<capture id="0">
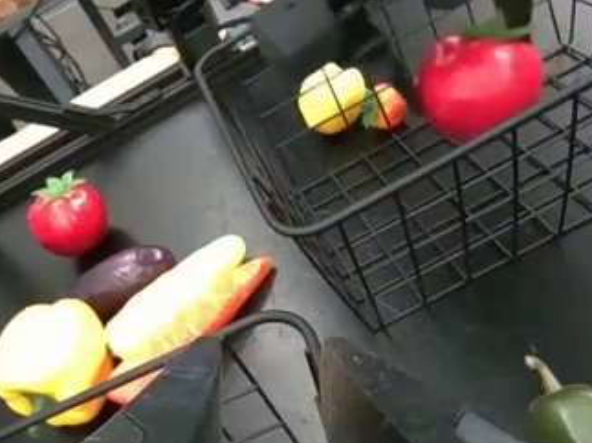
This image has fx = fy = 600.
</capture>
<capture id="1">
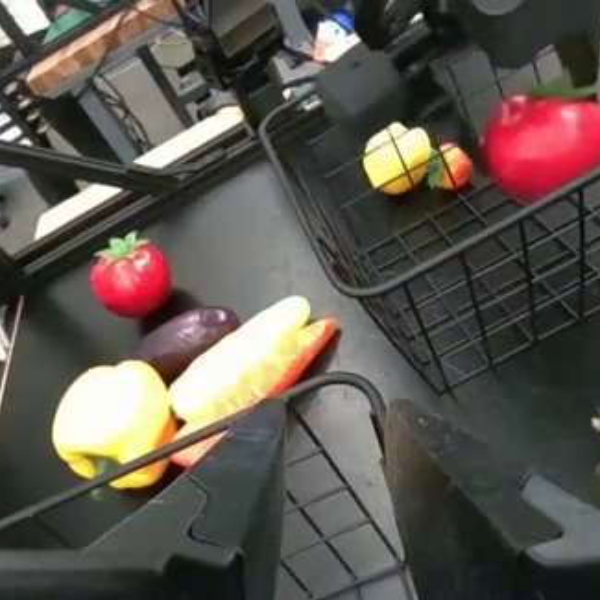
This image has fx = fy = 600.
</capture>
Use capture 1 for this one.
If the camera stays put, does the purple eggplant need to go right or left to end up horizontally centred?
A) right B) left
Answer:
A)
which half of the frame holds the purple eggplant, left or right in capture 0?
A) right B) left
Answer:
B)
